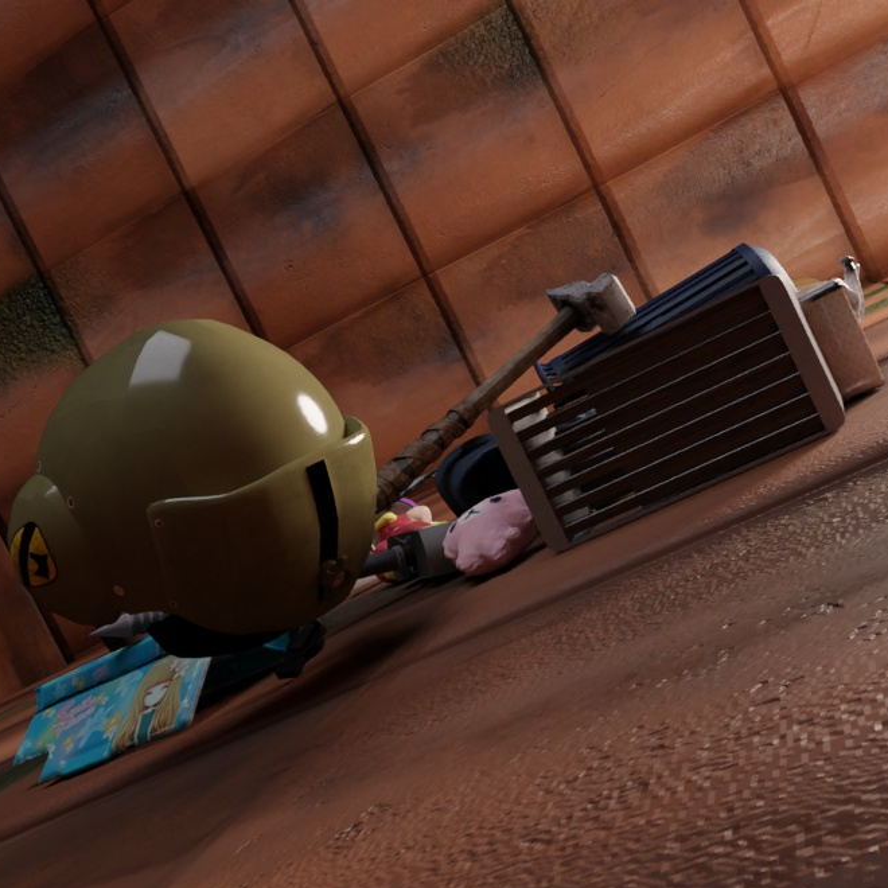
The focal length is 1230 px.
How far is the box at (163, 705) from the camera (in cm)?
103.3
